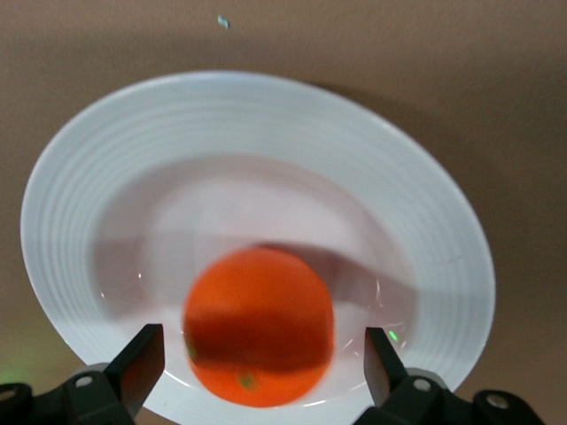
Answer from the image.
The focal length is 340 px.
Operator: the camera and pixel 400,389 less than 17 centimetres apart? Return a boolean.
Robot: true
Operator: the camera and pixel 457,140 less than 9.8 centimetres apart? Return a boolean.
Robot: false
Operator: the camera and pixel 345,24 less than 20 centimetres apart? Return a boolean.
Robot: true
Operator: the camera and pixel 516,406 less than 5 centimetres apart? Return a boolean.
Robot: false
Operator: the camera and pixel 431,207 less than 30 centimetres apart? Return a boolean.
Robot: true
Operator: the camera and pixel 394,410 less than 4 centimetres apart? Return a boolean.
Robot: false
